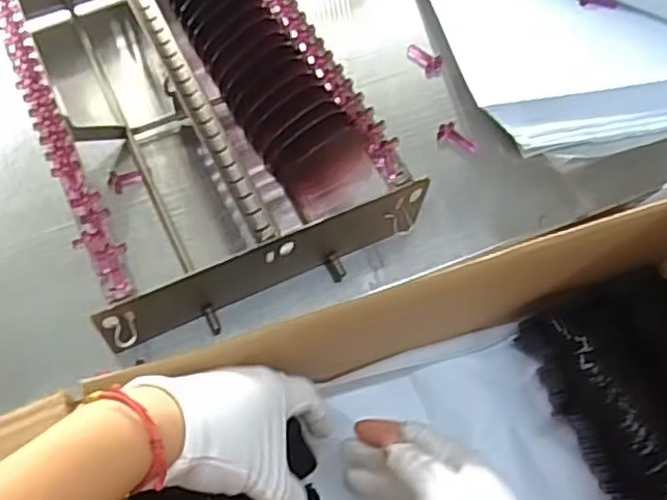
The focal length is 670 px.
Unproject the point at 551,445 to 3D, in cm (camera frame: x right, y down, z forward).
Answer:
(14.8, 13.5, 46.8)

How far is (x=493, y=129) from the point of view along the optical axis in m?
0.498

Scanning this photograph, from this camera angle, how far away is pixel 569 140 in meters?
0.493

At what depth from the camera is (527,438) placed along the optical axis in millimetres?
471

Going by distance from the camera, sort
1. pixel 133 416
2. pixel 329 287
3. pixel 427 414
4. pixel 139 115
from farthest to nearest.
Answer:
pixel 139 115 → pixel 427 414 → pixel 329 287 → pixel 133 416

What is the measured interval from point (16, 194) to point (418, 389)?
0.314 metres

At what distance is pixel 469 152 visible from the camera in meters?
0.493

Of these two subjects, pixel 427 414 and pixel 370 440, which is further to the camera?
pixel 427 414

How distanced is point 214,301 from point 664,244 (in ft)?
0.990

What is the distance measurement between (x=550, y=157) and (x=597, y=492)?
228 mm

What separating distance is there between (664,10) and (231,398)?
450 millimetres

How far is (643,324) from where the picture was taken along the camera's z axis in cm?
49.1

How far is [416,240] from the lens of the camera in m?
0.461

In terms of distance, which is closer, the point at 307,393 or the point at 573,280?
the point at 307,393

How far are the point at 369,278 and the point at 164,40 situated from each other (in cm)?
21.0

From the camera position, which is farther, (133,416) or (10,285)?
(10,285)

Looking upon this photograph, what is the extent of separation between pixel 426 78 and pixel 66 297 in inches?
12.16

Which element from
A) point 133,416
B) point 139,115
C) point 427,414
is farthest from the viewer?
point 139,115

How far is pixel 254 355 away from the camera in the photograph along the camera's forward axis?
377 mm

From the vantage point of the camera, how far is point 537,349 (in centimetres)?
49.1

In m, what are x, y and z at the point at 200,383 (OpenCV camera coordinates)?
(-0.066, 0.065, 0.320)

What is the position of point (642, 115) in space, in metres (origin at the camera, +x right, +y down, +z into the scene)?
(0.222, -0.096, 0.512)

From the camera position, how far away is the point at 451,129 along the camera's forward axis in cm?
49.6
